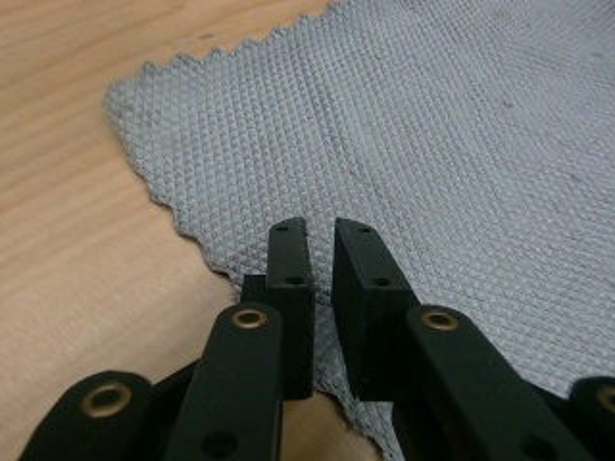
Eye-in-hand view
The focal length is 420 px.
Q1. which is deeper the spot at 404,321 or the cloth at 448,164
A1. the cloth at 448,164

Q2. What's the distance to the spot at 91,110 from the camera position, in metres?
A2. 0.132 m

Q3. If you measured from the camera, would the spot at 221,206 or the spot at 383,321 be closer?
A3. the spot at 383,321

Q4. Which sits further from the lens, the spot at 139,356 or the spot at 156,417?
A4. the spot at 139,356

Q5. In this picture, how far from the camera is the spot at 521,388, in metres?
A5. 0.056 m

Q6. Q: distance between the spot at 139,356 and the cloth at 448,164, in metres?
A6. 0.111 m

